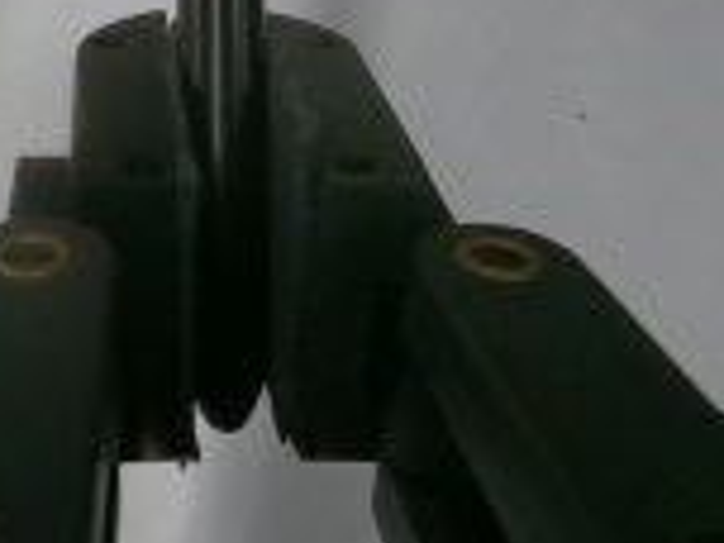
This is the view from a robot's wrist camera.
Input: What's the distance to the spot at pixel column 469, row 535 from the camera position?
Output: 84 mm from the camera.
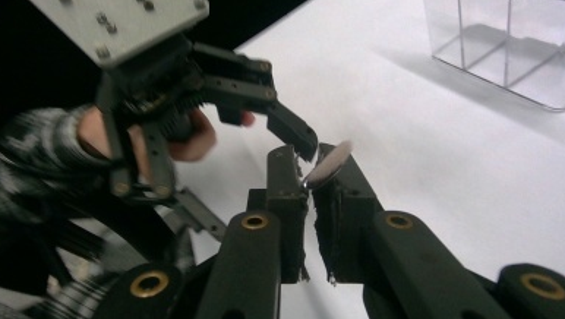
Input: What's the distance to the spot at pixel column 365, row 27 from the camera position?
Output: 398 mm from the camera.
